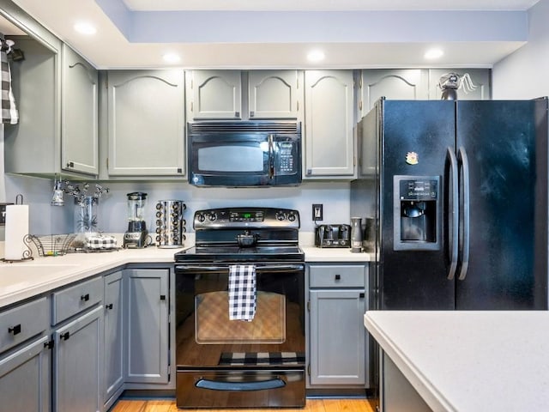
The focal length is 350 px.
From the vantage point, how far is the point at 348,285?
6.98ft

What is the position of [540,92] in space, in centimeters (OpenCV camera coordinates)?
(156, -66, 203)

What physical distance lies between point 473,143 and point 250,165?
135 cm

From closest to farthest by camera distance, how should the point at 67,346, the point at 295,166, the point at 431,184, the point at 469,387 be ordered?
1. the point at 469,387
2. the point at 67,346
3. the point at 431,184
4. the point at 295,166

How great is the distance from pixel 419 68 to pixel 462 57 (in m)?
0.27

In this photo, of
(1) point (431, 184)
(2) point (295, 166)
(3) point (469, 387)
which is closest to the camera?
(3) point (469, 387)

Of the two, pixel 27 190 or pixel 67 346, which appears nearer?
pixel 67 346

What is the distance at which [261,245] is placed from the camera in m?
2.52

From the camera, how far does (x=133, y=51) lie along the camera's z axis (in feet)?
7.22

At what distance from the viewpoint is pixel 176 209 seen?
2.52 metres

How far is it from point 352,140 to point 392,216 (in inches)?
29.4

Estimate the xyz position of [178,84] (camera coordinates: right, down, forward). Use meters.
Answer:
(-0.67, -0.85, 2.44)

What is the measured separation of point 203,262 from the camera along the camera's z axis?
2080 mm

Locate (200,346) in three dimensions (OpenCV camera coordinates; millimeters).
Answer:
(-444, 839, 2074)

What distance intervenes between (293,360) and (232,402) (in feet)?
1.43

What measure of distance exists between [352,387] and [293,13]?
2.34 m

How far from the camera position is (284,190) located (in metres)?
2.72

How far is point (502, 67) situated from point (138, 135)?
2542mm

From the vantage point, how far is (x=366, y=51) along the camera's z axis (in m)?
2.23

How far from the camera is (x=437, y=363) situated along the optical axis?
2.01 ft

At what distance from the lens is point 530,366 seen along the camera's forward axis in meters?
0.60

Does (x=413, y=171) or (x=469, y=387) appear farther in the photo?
(x=413, y=171)

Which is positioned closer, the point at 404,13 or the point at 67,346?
the point at 67,346
